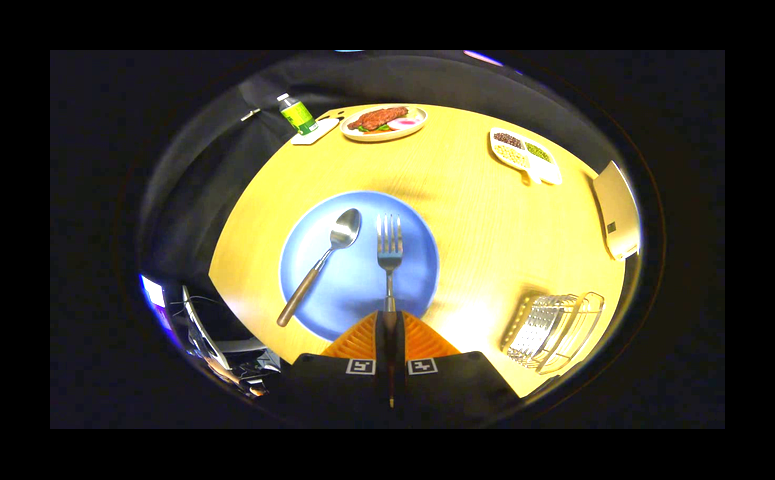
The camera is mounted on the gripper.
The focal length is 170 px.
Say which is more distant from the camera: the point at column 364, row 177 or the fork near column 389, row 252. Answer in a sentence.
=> Of the point at column 364, row 177 and the fork near column 389, row 252, the more remote from the camera is the point at column 364, row 177.
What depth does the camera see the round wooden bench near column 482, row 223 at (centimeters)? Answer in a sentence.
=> From the viewpoint of this photo, the round wooden bench near column 482, row 223 is 20.2 centimeters away.
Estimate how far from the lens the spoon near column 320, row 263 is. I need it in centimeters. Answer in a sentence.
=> The range from the camera to the spoon near column 320, row 263 is 20.7 centimeters.
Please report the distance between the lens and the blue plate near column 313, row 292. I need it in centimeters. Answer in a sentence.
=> The camera is separated from the blue plate near column 313, row 292 by 20.7 centimeters.
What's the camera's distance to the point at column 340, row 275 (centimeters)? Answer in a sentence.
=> Judging by eye, the point at column 340, row 275 is 21.0 centimeters from the camera.
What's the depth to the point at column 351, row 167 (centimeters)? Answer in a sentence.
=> The point at column 351, row 167 has a depth from the camera of 27.4 centimeters.
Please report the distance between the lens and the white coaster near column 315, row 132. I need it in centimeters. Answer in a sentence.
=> The camera's distance to the white coaster near column 315, row 132 comes out to 34.9 centimeters.
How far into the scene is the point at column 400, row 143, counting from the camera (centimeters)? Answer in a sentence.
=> In camera coordinates, the point at column 400, row 143 has a depth of 27.8 centimeters.
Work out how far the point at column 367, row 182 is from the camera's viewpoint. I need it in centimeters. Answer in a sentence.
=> From the lens, the point at column 367, row 182 is about 25.4 centimeters away.
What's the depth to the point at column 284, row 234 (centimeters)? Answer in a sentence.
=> In camera coordinates, the point at column 284, row 234 has a depth of 25.2 centimeters.
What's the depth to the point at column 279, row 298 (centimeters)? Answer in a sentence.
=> Seen from the camera, the point at column 279, row 298 lies at a depth of 22.1 centimeters.
